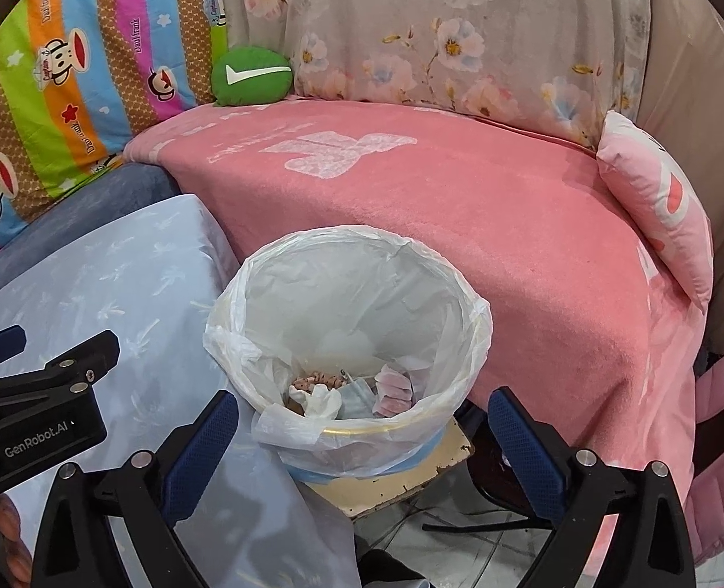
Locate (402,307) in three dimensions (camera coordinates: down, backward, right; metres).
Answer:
(0.018, -0.397, 0.052)

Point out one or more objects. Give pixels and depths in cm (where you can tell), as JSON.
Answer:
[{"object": "pink pillow", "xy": [661, 198]}, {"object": "green cushion", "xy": [254, 76], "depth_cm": 97.1}, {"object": "floral cover", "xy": [436, 48], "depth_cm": 68.0}, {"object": "white plastic bag", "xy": [466, 293], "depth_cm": 28.5}, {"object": "worn board", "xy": [401, 483], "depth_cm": 37.7}, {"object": "pink blanket", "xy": [461, 188], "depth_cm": 40.9}]

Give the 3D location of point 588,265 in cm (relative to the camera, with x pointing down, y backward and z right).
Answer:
(-3.8, -29.4, 26.7)

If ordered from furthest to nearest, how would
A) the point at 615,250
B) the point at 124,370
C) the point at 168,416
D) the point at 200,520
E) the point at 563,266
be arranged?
the point at 615,250, the point at 563,266, the point at 124,370, the point at 168,416, the point at 200,520

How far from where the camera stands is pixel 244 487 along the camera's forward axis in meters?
0.170

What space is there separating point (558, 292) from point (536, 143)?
57.4 cm

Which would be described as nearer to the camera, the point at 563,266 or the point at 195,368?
the point at 195,368

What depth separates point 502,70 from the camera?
61.9 cm

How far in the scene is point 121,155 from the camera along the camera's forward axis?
81.6cm

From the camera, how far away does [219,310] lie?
26.2 cm

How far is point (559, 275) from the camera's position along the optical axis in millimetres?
281

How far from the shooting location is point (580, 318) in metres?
0.253

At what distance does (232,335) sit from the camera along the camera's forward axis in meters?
0.244

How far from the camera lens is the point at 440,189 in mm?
405

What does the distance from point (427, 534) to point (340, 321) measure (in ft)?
2.341

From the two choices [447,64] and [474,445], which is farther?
[447,64]

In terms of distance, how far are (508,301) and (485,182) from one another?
0.228m

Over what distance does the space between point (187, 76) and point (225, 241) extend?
3.141ft
